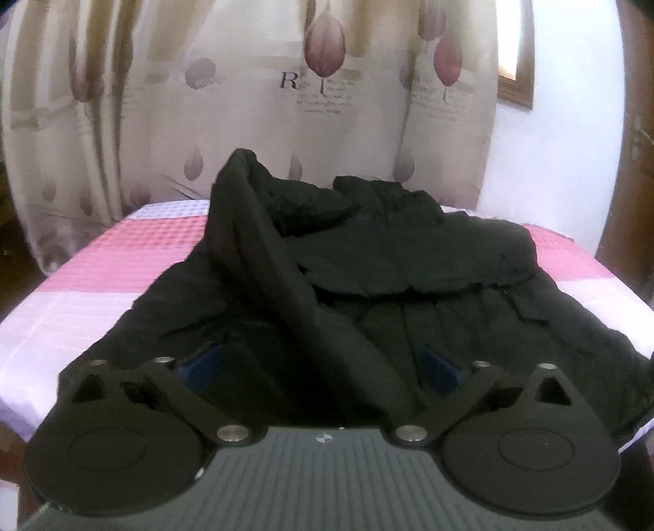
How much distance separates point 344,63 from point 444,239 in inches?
16.22

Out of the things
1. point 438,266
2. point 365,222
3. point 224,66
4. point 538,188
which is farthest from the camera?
point 538,188

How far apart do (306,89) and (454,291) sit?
1.556ft

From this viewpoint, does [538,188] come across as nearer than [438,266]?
No

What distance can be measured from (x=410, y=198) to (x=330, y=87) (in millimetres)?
281

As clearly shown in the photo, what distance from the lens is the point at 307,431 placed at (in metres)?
0.06

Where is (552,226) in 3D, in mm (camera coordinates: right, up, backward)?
(738, 149, -765)

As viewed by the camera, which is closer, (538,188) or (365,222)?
(365,222)

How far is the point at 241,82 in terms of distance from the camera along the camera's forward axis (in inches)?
22.24

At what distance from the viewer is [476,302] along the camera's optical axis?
0.35 metres

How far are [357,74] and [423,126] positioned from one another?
0.18 meters

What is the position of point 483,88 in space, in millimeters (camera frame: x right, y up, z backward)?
(382, 441, -549)

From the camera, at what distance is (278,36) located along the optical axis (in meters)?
0.51

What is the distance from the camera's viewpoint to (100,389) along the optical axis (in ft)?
0.23

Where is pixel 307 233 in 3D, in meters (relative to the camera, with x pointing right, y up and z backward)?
(-0.023, 0.058, -0.449)

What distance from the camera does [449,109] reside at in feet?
1.84

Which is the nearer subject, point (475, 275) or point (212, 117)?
point (475, 275)

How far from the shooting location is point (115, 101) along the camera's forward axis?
0.51 meters

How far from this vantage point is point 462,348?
280 millimetres

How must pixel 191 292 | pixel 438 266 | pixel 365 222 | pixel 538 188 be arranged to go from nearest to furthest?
pixel 191 292
pixel 438 266
pixel 365 222
pixel 538 188

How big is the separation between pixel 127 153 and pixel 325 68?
0.49 metres

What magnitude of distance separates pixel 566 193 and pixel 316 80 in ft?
2.68

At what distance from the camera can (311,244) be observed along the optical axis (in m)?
0.39
